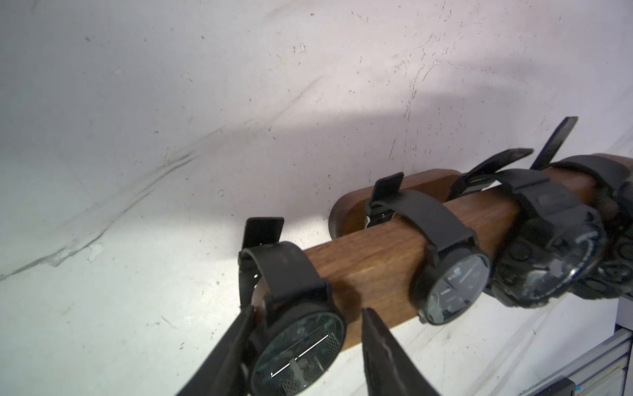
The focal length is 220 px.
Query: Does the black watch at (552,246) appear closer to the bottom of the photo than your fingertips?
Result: No.
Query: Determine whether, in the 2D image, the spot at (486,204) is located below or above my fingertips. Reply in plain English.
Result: The spot at (486,204) appears above the fingertips in the 2D image.
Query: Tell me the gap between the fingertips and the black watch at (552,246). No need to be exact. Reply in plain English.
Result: Straight-line range from the fingertips to the black watch at (552,246): 0.12 meters.
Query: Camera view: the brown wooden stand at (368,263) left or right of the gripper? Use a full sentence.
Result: With respect to the fingers, the brown wooden stand at (368,263) is located on the right.
